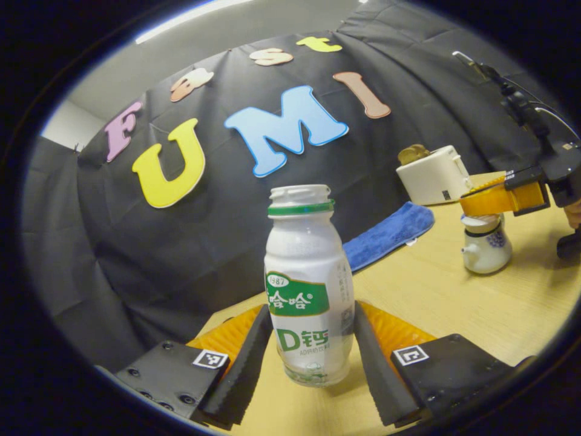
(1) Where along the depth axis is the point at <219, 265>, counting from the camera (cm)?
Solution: 65.2
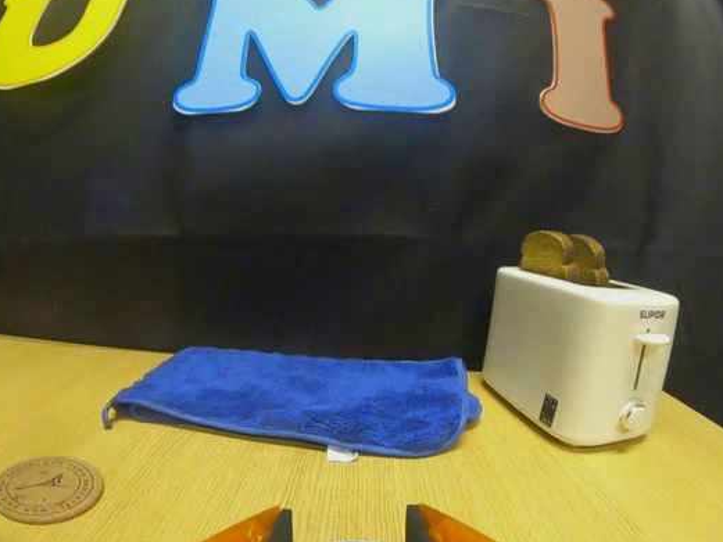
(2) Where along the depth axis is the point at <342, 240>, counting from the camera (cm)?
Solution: 56.2
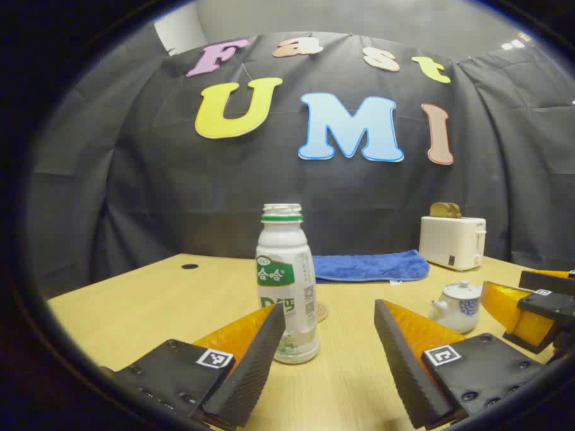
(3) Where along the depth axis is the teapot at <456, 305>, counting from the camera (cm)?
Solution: 15.6
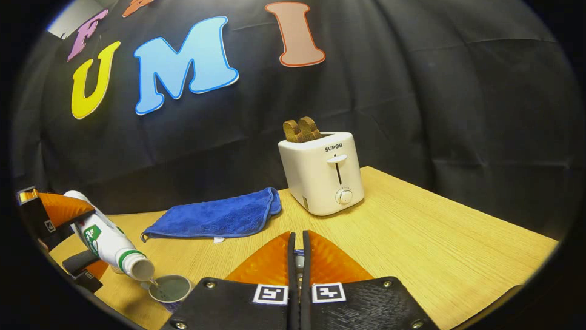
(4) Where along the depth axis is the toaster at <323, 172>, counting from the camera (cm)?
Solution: 33.6
